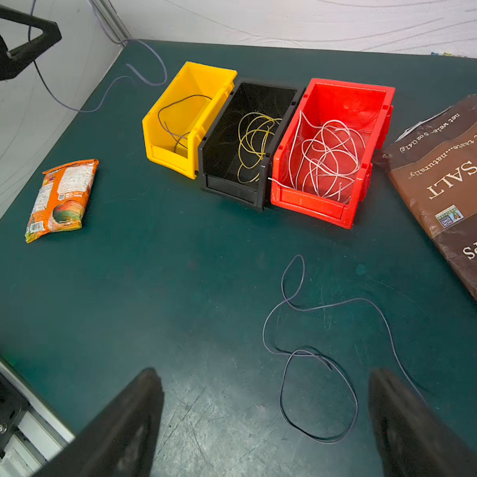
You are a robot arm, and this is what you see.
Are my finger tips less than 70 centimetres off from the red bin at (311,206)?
Yes.
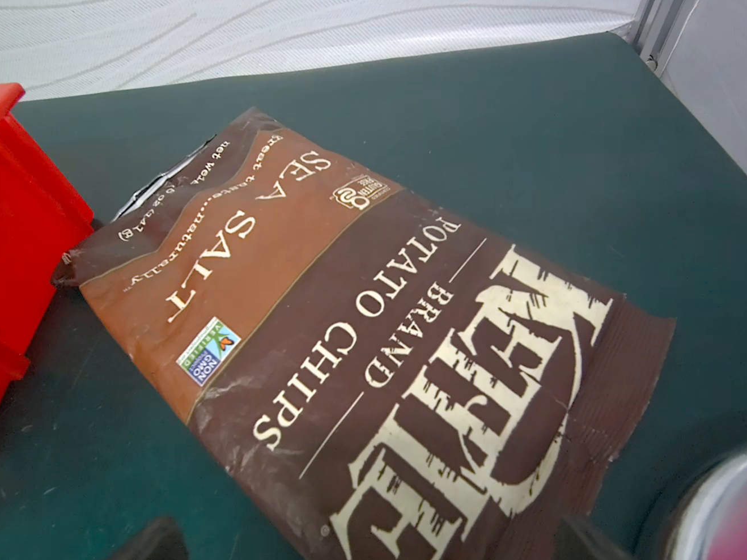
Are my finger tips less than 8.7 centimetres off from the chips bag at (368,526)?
Yes.
